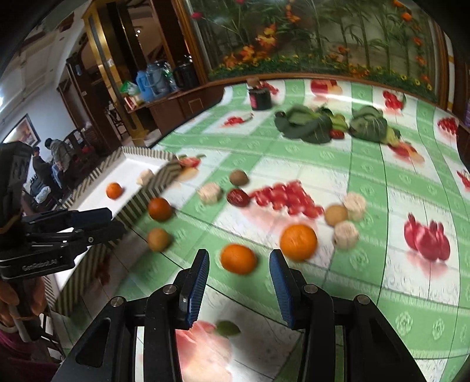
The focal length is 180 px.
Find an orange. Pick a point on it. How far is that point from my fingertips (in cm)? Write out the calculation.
Where the fingertips would meet: pixel (237, 259), depth ≈ 12.9 cm
Orange: pixel (238, 259), depth ≈ 14.5 cm
Ahead = object depth − fingertip depth = 14.5 − 12.9 = 1.6 cm
Right of the fingertips ≈ 0.0 cm
Down from the fingertips ≈ 0.5 cm
Total distance = √(ahead² + right² + down²) = √(1.6² + 0.0² + 0.5²) = 1.7 cm
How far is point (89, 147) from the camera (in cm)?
221.5
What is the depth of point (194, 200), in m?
0.24
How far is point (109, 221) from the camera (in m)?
0.17
